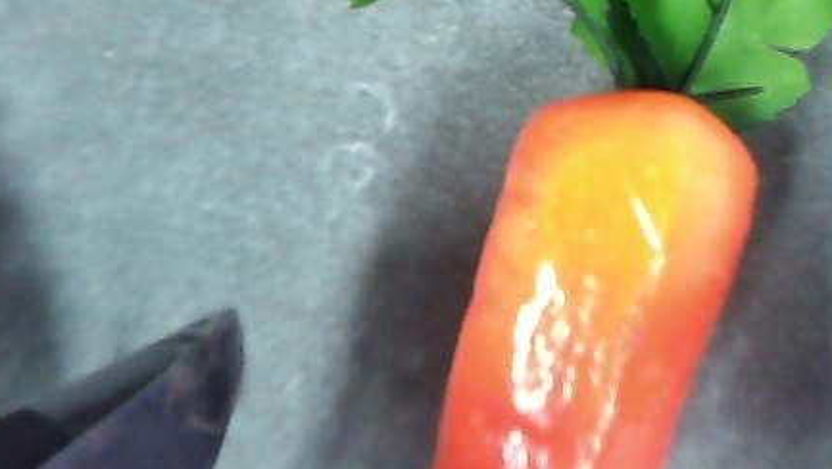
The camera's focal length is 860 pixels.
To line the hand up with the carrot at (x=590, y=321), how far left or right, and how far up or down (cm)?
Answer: right 0.6 cm and up 0.8 cm
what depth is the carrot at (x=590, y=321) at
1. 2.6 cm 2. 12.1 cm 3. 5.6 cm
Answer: 2
